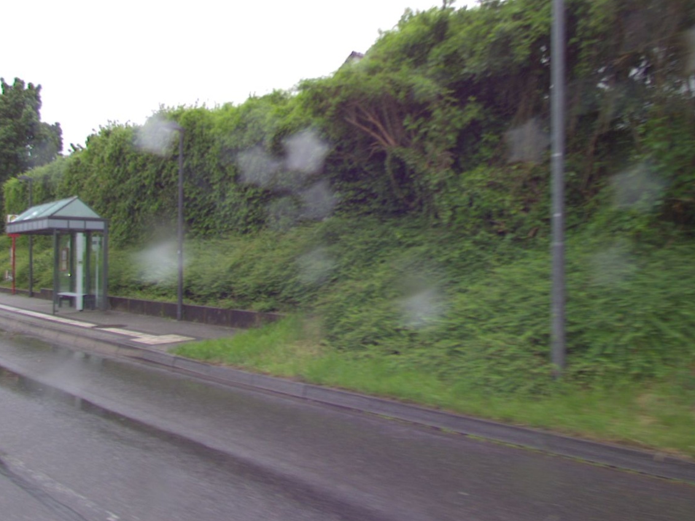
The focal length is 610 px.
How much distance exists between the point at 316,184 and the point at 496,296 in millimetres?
7095

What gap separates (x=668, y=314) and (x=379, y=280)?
4231 mm

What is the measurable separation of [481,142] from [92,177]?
658 inches

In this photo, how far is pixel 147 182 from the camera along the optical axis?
18.7 m

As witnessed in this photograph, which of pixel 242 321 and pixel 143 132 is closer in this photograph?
pixel 242 321

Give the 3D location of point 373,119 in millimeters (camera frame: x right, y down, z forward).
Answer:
(451, -2451, 10921)

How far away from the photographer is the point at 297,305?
39.2 ft

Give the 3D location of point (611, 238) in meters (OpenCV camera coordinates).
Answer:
(3.40, -0.28, 8.14)

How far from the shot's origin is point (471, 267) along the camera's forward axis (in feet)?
31.0

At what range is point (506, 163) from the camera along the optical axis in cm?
1032

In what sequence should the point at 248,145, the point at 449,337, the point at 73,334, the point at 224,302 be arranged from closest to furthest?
1. the point at 449,337
2. the point at 73,334
3. the point at 224,302
4. the point at 248,145

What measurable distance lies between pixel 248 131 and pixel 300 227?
3459 mm

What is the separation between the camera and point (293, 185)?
15.4 metres

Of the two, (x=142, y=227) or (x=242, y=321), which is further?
(x=142, y=227)

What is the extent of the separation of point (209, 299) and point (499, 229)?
7179 mm

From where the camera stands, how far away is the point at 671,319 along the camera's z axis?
21.4 ft

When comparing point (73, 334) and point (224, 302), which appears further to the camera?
point (224, 302)

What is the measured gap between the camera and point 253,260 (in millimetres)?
13295

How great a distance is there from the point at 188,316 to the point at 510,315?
8929 millimetres

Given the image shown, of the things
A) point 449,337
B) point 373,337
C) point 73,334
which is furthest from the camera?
point 73,334

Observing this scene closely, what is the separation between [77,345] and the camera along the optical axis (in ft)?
39.4

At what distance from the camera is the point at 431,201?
11877 millimetres

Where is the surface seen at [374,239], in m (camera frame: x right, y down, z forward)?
(0.49, -0.38, 11.29)
